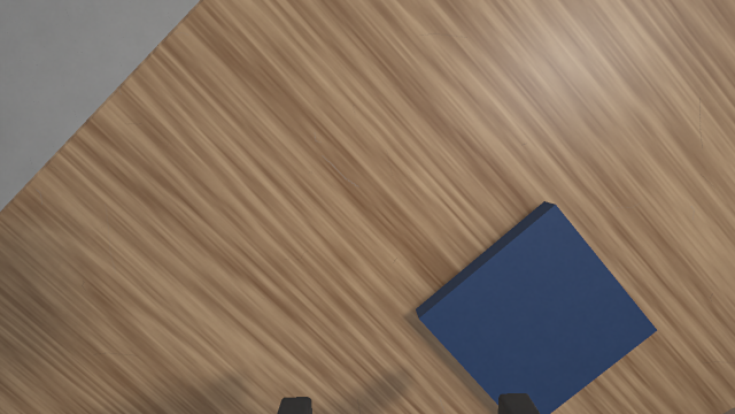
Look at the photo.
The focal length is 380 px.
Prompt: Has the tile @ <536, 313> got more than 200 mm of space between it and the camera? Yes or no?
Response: no

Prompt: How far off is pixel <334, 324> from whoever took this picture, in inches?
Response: 6.0 in

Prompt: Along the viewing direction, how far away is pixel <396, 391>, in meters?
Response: 0.157 m

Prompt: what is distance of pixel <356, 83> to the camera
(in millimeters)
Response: 138 mm

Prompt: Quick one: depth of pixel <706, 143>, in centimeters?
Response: 14.5 cm

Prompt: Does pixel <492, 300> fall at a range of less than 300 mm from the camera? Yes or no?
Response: yes

